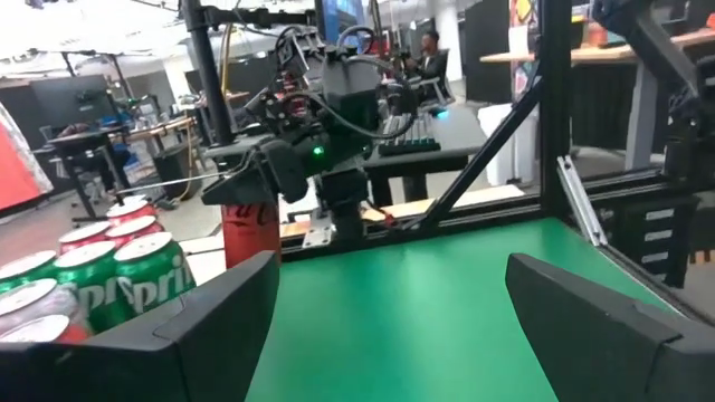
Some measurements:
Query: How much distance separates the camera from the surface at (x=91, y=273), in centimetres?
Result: approximately 36.0 cm
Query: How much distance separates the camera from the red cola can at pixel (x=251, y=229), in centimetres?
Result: approximately 40.7 cm
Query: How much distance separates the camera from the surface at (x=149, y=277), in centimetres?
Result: approximately 35.8 cm
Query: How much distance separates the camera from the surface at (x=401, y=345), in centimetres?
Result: approximately 40.8 cm
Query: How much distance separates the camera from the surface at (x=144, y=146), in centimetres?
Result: approximately 429.5 cm
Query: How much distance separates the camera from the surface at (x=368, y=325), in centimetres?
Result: approximately 45.0 cm
